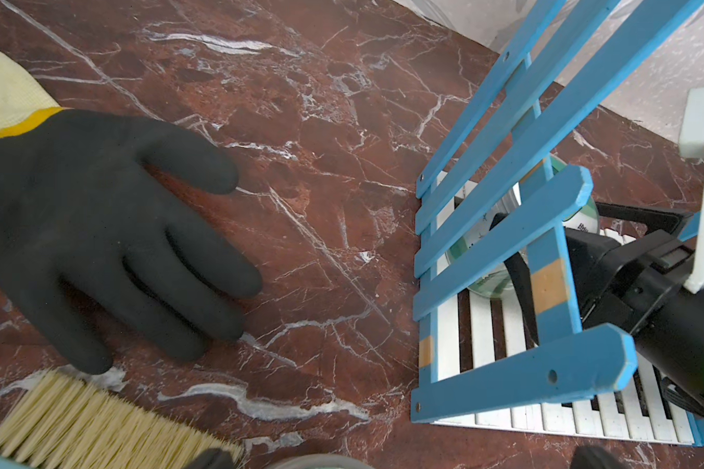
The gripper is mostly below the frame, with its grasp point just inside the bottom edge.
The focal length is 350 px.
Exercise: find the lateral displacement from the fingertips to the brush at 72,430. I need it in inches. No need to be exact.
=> Left by 6 inches.
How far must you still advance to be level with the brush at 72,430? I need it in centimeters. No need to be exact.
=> 6 centimeters.
